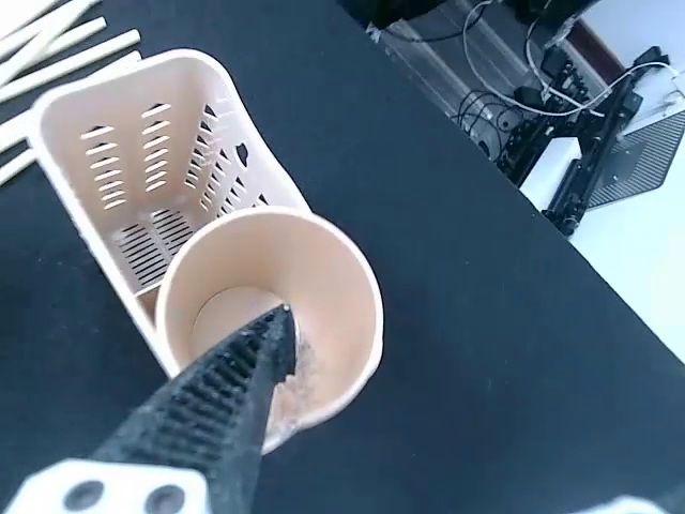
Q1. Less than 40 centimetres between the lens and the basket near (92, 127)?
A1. yes

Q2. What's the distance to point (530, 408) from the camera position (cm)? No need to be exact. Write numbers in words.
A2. forty centimetres

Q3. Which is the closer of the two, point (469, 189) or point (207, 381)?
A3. point (207, 381)

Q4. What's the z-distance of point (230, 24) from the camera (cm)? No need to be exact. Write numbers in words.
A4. thirty-eight centimetres

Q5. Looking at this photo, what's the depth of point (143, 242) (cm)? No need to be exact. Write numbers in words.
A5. thirty-two centimetres

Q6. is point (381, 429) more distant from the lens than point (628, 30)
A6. no

